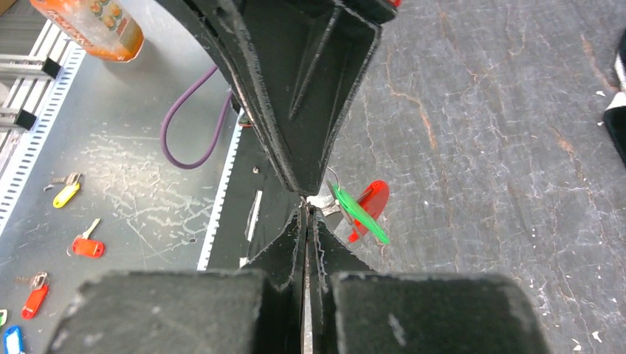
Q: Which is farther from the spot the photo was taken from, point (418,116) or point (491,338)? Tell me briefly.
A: point (418,116)
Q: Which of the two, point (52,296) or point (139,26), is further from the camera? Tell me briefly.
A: Point (139,26), by depth.
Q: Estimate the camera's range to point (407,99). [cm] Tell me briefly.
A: Around 47.3cm.
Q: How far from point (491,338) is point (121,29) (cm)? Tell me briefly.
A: roughly 64.3cm
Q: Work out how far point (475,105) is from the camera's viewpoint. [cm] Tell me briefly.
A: Estimated at 45.4cm.
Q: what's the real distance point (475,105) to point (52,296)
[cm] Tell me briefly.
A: Best guess: 66.1cm.
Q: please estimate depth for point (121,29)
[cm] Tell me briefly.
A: Approximately 51.8cm.
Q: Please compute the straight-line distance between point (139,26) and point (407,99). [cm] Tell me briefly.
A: Around 47.8cm, point to point.
